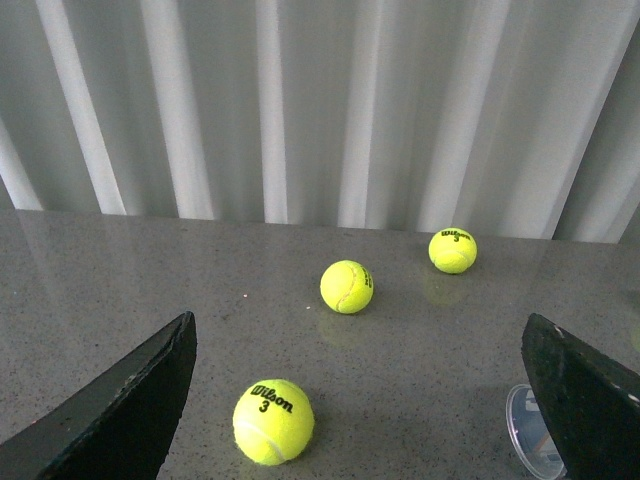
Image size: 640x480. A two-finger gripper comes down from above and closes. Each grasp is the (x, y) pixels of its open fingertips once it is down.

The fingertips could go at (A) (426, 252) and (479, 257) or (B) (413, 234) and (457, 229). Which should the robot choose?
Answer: A

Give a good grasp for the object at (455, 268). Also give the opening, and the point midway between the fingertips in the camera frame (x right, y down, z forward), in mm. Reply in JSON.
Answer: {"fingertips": [[425, 241], [477, 266]], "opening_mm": 89, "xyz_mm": [196, 11, 598]}

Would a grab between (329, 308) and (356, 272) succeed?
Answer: Yes

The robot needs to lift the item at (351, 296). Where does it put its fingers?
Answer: [[315, 282], [376, 297]]

